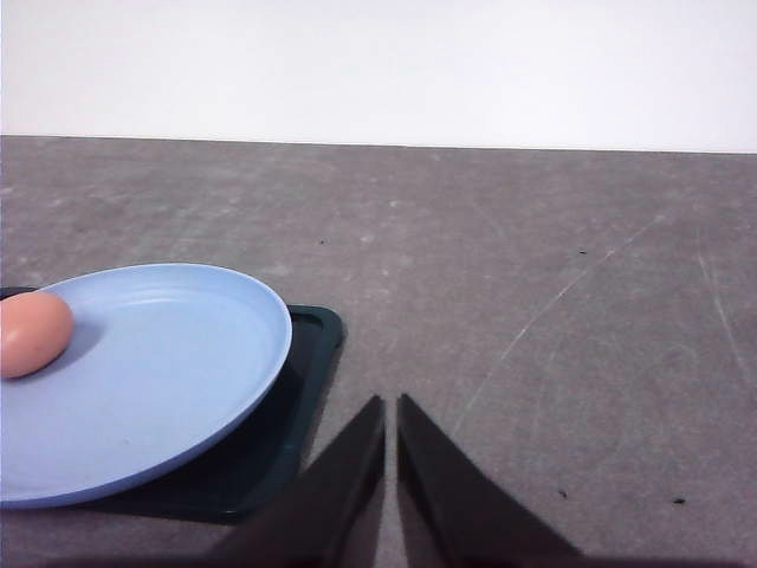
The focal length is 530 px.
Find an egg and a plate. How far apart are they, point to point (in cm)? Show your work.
Egg: pixel (32, 334), depth ~ 30.3 cm
Plate: pixel (178, 391), depth ~ 30.4 cm
Difference in the image plane ~ 8.8 cm
Depth difference = 30.4 - 30.3 = 0.1 cm
Total distance = sqrt(difference in the image plane**2 + depth difference**2) = sqrt(8.8**2 + 0.1**2) = 8.8 cm
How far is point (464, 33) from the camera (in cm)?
64.2
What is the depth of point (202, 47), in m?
0.684
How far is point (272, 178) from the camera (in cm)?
61.7
